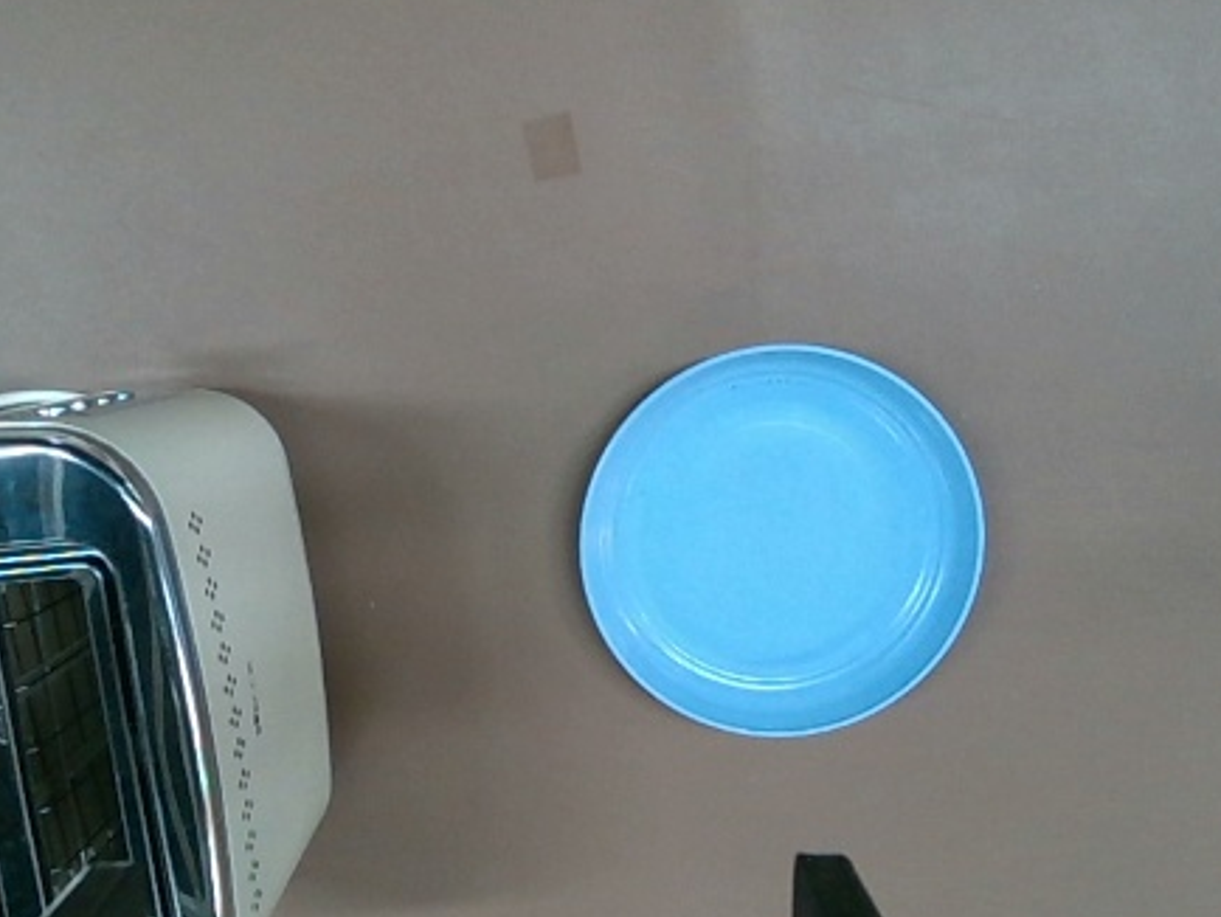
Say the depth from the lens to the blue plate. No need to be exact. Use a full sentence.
The blue plate appears at a camera distance of 0.55 meters.
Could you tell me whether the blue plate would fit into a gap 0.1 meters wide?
Nope.
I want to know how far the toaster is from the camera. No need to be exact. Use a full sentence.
The toaster is at a depth of 0.38 meters.
